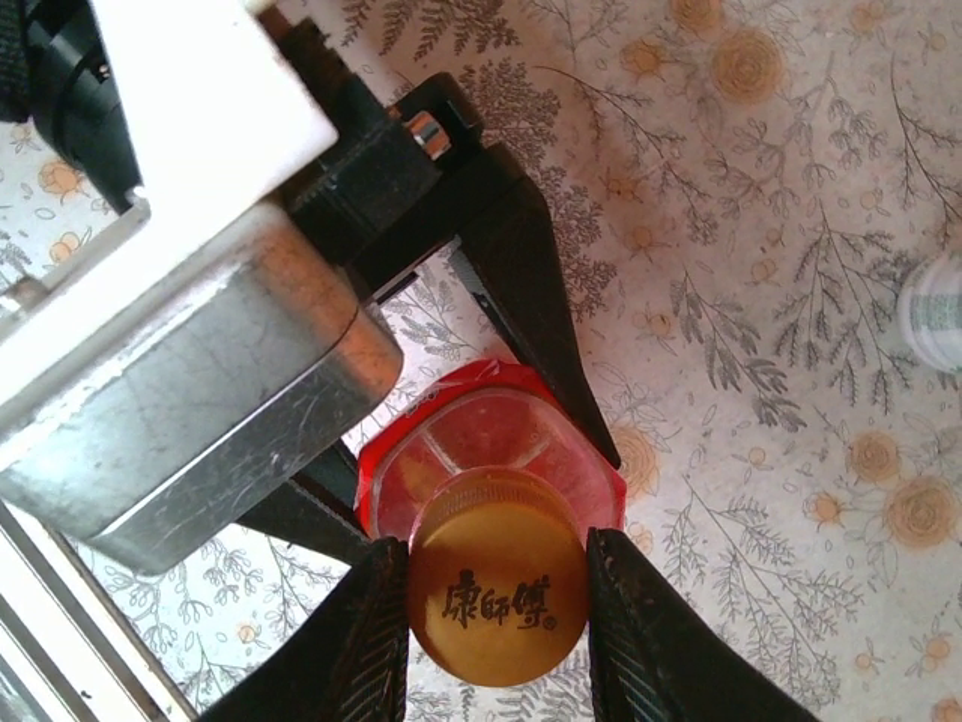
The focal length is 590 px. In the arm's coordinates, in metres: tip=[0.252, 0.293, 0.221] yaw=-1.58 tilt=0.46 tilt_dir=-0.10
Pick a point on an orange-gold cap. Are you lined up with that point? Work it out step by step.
Orange-gold cap: pixel (499, 567)
Spot straight below the gripper: (495, 562)
Gap right in the picture ≈ 0.001 m
Gap up in the picture ≈ 0.001 m
Picture right, in the arm's axes = (cos(yaw), sin(yaw)) = (cos(-1.58), sin(-1.58)) = (-0.009, -1.000)
Picture up, in the arm's axes = (-sin(yaw), cos(yaw)) = (1.000, -0.009)
Move = gap right × picture right + gap up × picture up = 0.001 × (-0.009, -1.000) + 0.001 × (1.000, -0.009) = (0.001, -0.001) m
New position = tip + move = (0.252, 0.293) + (0.001, -0.001) = (0.253, 0.292) m
Distance to move = √(0.001² + (-0.001)²) = 0.001 m
Lined up (within 0.02 m)? 0.001 < 0.02, so yes
